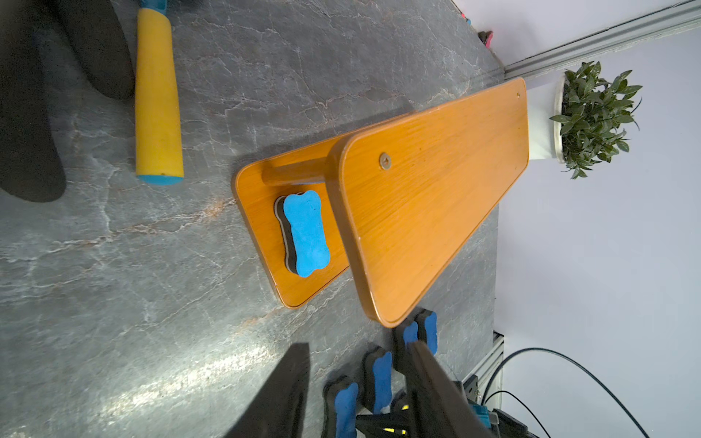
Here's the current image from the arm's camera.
Q: vertical distance from gripper axis to the yellow handle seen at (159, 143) (gripper frame)?
A. 5.6 centimetres up
B. 5.6 centimetres down
A: A
Q: Measured only along the gripper's pointing direction, how far away from the fingertips is the yellow handle?
A. 17.7 centimetres
B. 33.0 centimetres
C. 5.1 centimetres
D. 9.5 centimetres
A: D
Q: Compute the distance between the fingertips and the blue eraser seen at (298, 208).
A. 24.7 centimetres
B. 8.1 centimetres
C. 14.2 centimetres
D. 43.0 centimetres
A: C
Q: How far left or right should I steer the arm to line up with the yellow handle?
A. 12.2 centimetres to the right
B. 12.2 centimetres to the left
A: B
